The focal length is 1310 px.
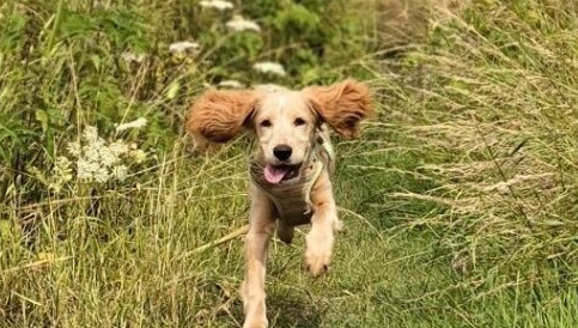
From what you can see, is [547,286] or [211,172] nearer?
[547,286]

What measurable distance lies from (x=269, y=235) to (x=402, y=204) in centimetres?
69

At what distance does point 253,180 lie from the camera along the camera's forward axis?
4.08m

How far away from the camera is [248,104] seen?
4.28 metres

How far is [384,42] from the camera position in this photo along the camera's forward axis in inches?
282

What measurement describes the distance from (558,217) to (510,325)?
0.58m

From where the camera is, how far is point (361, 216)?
470 cm

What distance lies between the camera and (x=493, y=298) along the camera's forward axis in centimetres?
351

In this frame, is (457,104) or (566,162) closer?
(566,162)

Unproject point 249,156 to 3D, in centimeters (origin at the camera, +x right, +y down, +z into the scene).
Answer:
(-14, -3, 469)

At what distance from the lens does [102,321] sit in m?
3.34

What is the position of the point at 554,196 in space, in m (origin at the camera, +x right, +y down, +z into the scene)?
(0.78, 0.10, 3.80)

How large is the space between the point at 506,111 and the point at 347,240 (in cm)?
76

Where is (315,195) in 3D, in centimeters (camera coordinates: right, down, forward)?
(8, 10, 408)

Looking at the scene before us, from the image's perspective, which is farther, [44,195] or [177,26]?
[177,26]

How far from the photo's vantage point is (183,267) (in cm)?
371

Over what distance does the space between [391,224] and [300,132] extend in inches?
29.2

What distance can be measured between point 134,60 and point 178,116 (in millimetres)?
302

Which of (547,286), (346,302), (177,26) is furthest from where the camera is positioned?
(177,26)

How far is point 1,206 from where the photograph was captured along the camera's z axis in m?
3.76

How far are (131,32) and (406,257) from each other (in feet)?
3.80

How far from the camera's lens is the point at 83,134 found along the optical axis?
4172mm

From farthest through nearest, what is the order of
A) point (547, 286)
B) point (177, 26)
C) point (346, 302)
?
point (177, 26)
point (346, 302)
point (547, 286)
